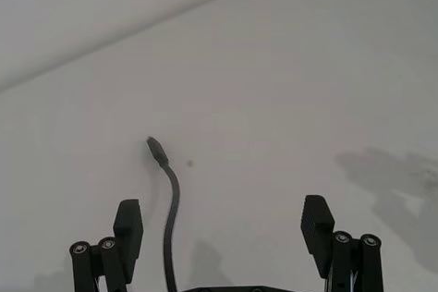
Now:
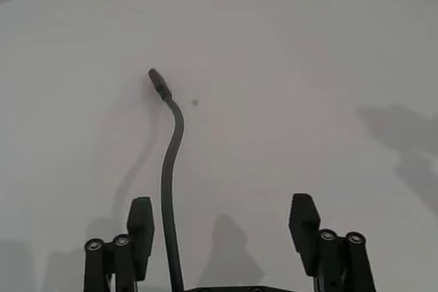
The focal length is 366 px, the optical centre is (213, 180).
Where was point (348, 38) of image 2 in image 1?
[321, 89]
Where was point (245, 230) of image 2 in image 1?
[243, 280]
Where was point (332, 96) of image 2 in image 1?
[311, 145]
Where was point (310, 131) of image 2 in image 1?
[294, 181]
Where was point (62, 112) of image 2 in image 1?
[69, 183]
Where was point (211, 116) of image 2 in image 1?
[203, 175]
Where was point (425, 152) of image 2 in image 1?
[399, 191]
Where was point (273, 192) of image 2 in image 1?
[266, 241]
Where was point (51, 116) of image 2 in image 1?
[59, 189]
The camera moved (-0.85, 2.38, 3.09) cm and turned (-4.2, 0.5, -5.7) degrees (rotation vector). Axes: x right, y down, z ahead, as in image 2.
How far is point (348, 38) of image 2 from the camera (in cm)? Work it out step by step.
Same point in image 1: (321, 89)
Lens distortion: small
Corrected for the turn = (321, 89) rotated by (4.2, -0.5, 5.7) degrees = (330, 72)
Parallax in y = 72 - 38 = 34 px
Pixels from centre = 72 - 180 = -108 px
Depth = (focal length * move down - pixels from centre * move ahead) / parallax = (366 * 2.38 - (-108) * 3.09) / 34 = (871.08 - (-333.72)) / 34 = 1204.8 / 34 = 35.4 cm
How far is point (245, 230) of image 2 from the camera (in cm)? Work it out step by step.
Same point in image 1: (243, 280)
Lens distortion: small
Corrected for the turn = (243, 280) rotated by (4.2, -0.5, 5.7) degrees = (231, 254)
Parallax in y = 254 - 230 = 24 px
Pixels from centre = 254 - 180 = 74 px
Depth = (focal length * move down - pixels from centre * move ahead) / parallax = (366 * 2.38 - 74 * 3.09) / 24 = (871.08 - 228.66) / 24 = 642.42 / 24 = 26.8 cm
